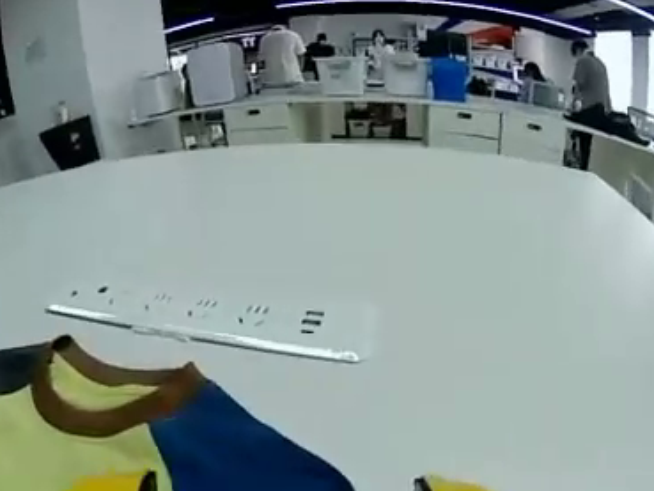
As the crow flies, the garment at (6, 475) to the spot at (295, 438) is 0.176 meters.
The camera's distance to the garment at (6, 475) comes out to 0.122 meters.
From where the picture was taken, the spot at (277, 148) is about 0.782 meters away.
